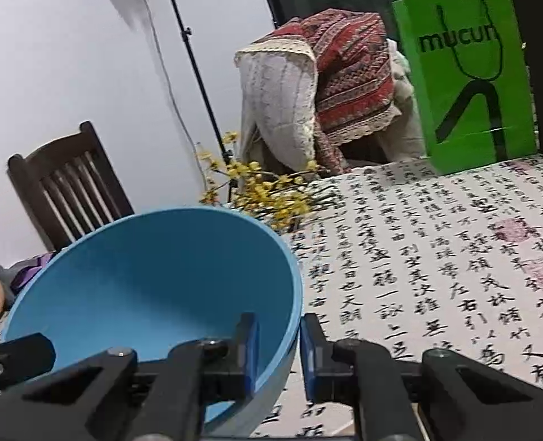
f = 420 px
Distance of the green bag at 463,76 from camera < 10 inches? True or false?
False
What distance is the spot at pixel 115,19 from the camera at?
163 centimetres
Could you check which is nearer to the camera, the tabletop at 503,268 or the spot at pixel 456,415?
The spot at pixel 456,415
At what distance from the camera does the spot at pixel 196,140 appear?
189 centimetres
